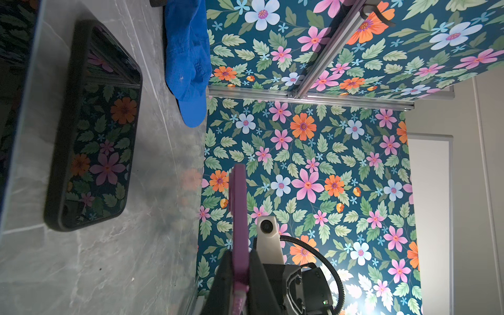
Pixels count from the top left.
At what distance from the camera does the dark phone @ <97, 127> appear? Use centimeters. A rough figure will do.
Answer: 14 cm.
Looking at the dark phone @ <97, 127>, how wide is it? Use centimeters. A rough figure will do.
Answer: 7 cm.
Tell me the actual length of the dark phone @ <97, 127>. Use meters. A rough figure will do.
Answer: 0.15 m.
